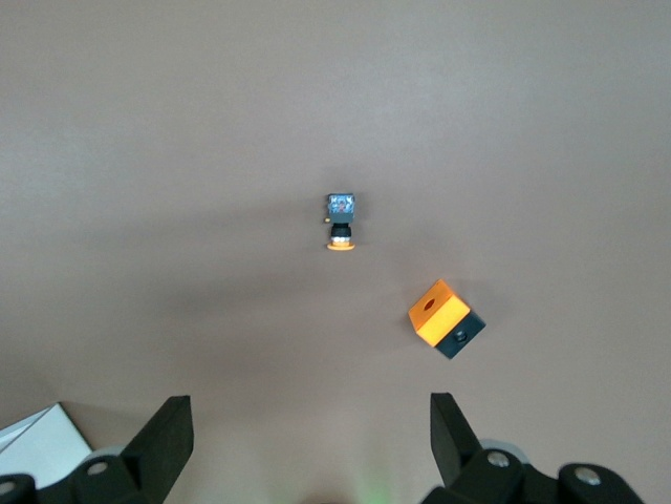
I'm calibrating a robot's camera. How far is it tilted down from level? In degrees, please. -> Around 76°.
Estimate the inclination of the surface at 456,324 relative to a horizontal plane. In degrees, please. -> Around 2°.
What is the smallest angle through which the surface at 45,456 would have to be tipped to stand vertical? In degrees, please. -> Around 3°.
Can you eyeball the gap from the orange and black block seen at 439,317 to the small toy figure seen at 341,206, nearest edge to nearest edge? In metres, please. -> Around 0.127 metres.
